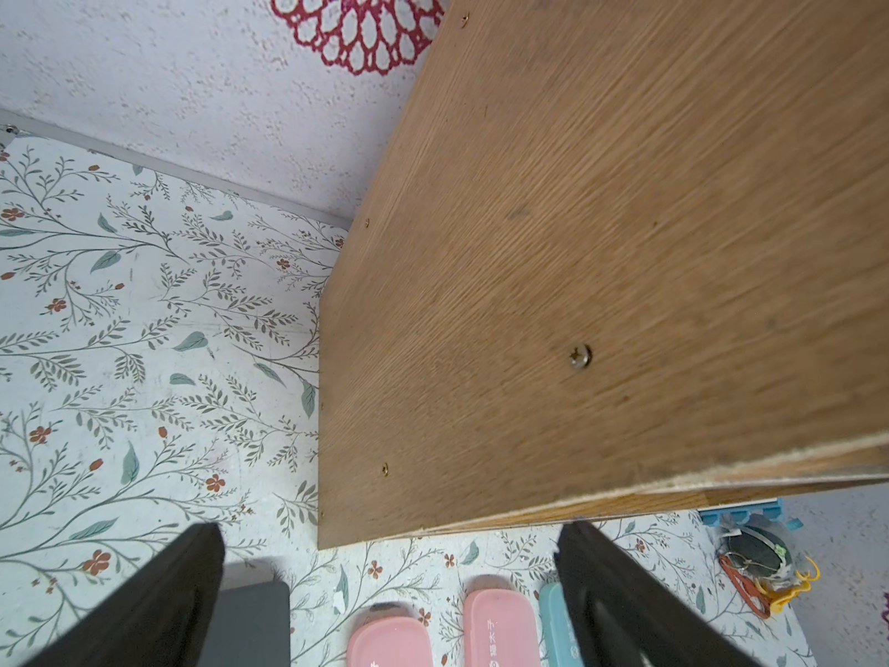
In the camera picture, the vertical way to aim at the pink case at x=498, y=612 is down.
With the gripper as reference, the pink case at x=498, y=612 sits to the right.
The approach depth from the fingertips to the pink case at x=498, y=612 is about 15.0 cm.
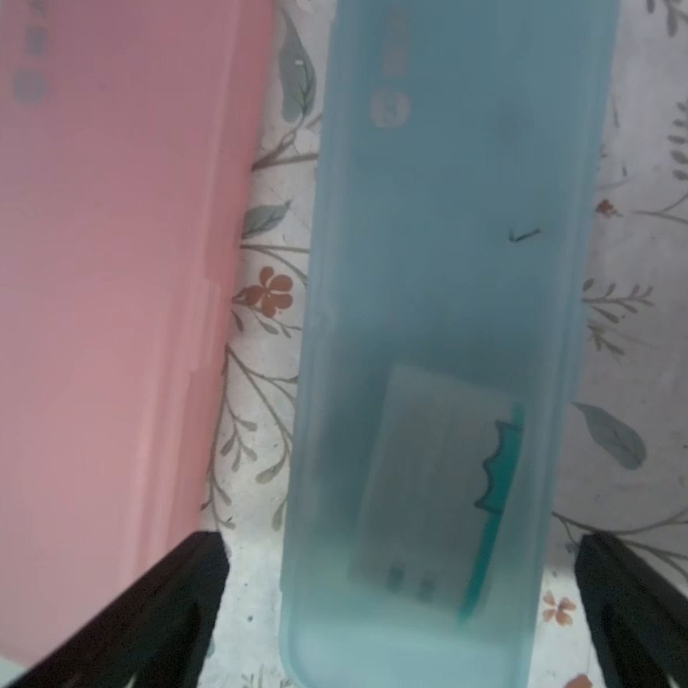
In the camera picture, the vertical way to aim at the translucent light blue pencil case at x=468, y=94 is up.
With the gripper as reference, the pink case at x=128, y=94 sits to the left.
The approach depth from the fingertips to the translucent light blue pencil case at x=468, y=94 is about 7.7 cm.
